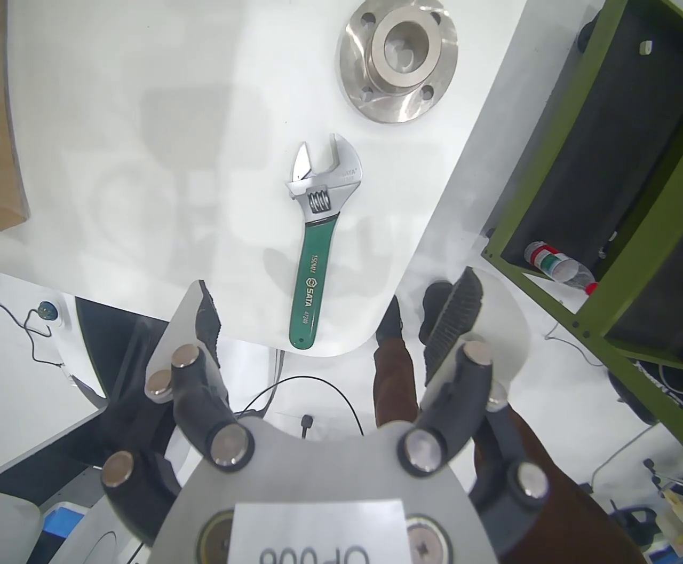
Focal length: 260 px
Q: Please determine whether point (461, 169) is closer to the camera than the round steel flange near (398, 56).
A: No
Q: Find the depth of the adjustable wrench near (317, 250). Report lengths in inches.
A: 6.4 in
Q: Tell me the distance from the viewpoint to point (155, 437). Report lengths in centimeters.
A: 6.9 cm
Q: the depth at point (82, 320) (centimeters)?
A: 54.7 cm
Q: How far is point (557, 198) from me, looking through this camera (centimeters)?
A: 59.8 cm
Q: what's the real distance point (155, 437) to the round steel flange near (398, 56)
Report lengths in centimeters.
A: 17.4 cm
